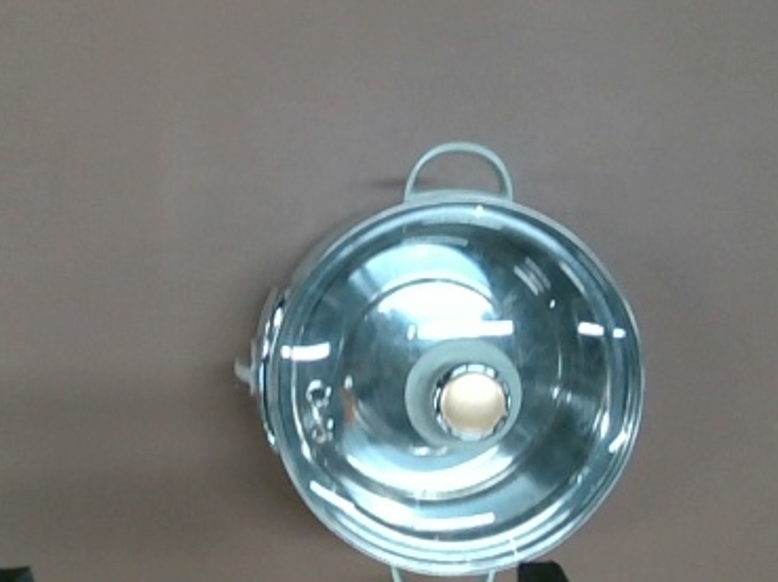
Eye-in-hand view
[request] Would you say the steel pot is wider than 14 cm? Return JSON.
[reply] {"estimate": true}
[request] Depth of the steel pot from the viewer? Report lengths in cm. Return JSON.
[reply] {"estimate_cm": 47.4}
